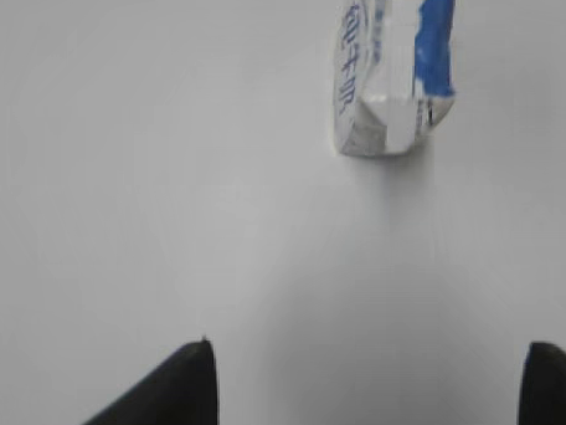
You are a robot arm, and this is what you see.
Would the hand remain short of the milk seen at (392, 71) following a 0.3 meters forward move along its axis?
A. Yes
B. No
B
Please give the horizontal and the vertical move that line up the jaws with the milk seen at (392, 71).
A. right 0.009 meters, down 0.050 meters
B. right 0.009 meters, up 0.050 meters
B
